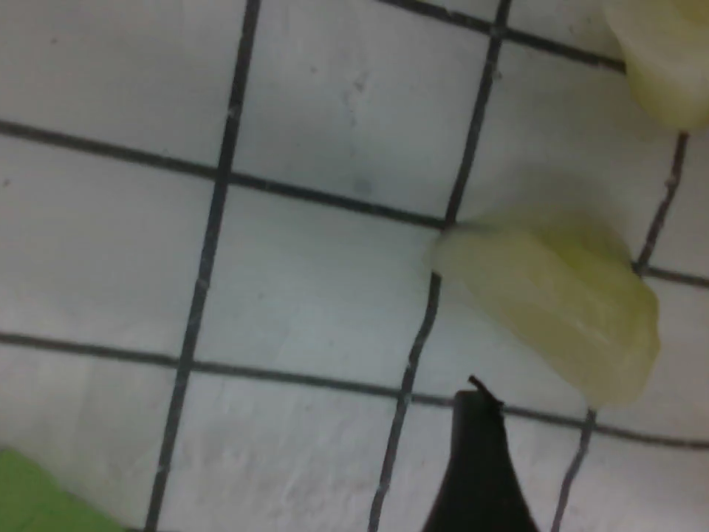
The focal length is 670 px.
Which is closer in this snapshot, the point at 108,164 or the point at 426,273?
the point at 108,164

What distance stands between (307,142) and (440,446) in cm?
7.8

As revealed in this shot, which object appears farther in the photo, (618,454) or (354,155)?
(618,454)

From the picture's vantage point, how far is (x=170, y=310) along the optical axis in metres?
0.135

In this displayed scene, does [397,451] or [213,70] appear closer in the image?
[213,70]

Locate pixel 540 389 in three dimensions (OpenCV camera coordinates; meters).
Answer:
(0.045, 0.030, 0.160)

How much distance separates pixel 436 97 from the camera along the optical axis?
13.7cm

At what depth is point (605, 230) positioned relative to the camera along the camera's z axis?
0.154 metres

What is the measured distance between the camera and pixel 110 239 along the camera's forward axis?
0.129 metres

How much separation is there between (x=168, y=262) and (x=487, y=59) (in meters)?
0.077

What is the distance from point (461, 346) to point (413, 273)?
0.021 m

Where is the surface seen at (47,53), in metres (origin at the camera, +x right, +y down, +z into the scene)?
(-0.054, -0.037, 0.120)

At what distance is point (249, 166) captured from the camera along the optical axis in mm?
132

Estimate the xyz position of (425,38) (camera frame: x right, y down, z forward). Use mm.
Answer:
(14, -45, 133)

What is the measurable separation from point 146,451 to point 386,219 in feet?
0.233

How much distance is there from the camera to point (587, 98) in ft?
0.483

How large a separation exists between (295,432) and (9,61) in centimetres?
9.0

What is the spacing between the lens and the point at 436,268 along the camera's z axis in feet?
0.483

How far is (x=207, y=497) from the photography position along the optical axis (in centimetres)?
15.0

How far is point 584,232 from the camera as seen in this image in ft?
0.501
